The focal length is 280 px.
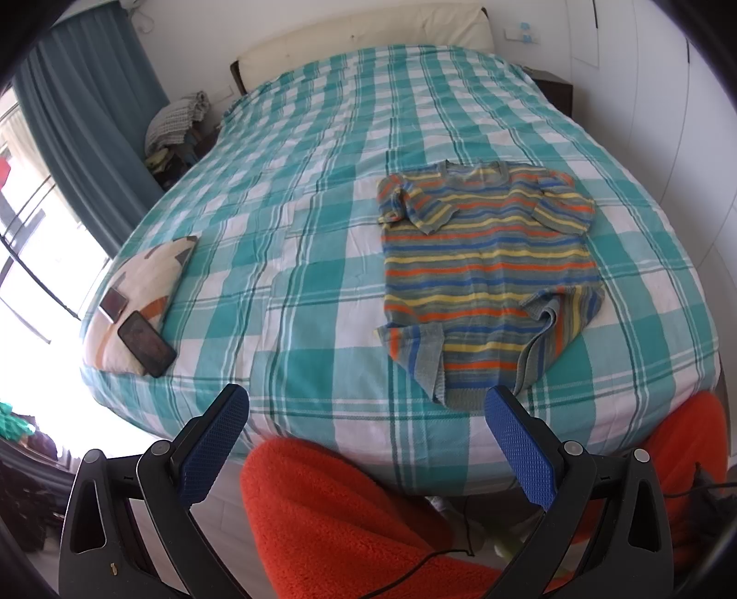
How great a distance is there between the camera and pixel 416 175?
571 mm

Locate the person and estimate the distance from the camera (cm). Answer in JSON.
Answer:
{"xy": [336, 521], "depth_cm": 23.6}

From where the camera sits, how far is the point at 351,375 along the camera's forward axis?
1.198ft

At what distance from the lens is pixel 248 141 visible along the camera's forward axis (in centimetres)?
116.5

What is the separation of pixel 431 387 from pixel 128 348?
58.3cm

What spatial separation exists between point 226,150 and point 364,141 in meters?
0.900

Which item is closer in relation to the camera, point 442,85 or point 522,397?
point 522,397

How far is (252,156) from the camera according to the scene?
0.973 m

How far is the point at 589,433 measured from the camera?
25.3cm

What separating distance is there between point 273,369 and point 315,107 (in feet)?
4.385

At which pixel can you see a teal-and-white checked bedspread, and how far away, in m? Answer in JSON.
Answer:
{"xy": [323, 184], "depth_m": 0.638}

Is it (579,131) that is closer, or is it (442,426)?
(442,426)

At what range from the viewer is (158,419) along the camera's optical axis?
1.532 feet

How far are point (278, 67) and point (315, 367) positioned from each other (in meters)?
1.933

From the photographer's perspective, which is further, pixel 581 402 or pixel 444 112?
pixel 444 112

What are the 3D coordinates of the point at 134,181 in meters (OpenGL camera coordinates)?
(-1.595, 0.860, -1.353)

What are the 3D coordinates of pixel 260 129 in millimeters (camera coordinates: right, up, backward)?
(-554, 939, -1237)

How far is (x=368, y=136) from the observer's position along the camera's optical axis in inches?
31.05

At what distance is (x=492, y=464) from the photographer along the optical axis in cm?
30.0
